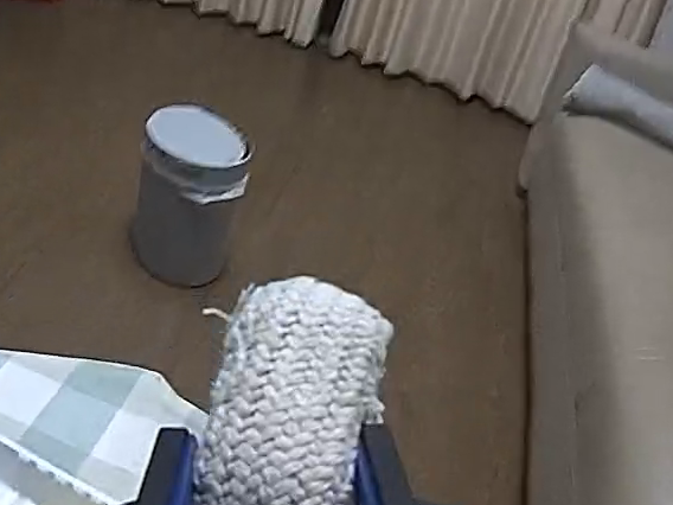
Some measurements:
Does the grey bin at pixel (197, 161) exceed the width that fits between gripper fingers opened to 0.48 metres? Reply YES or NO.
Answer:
NO
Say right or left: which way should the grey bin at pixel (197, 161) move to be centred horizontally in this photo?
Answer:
right
